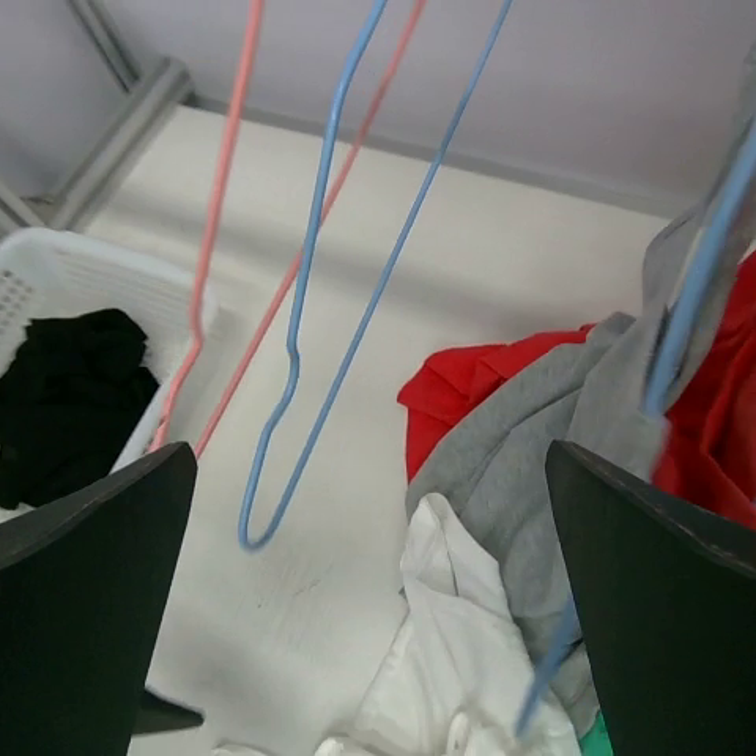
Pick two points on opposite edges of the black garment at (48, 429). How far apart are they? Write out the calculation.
True span ~ 22.0 cm
Endpoints: (4, 508), (118, 310)
Apparent span = sqrt((118 - 4)**2 + (508 - 310)**2) = 228 px
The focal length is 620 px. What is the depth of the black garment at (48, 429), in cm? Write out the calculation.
Distance from the camera = focal length * true span / apparent span = 620 * 22.0 / 228 = 59.8 cm
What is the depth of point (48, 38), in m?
0.731
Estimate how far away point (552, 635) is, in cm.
44.9
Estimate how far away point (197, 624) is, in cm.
53.0
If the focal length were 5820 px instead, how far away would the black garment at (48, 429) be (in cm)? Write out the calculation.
Distance from the camera = focal length * true span / apparent span = 5820 * 22.0 / 228 = 561.6 cm
